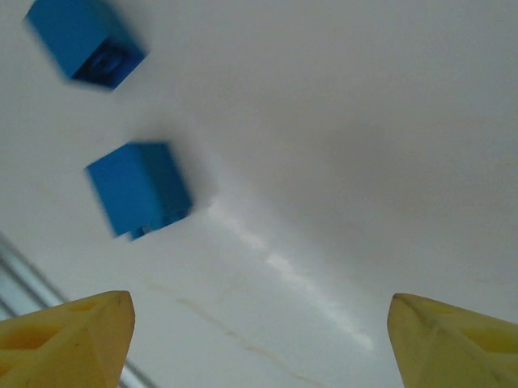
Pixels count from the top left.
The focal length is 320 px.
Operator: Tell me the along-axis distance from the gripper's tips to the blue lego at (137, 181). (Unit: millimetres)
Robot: 66 millimetres
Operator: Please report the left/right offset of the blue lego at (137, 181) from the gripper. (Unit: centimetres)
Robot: left by 5.8 centimetres
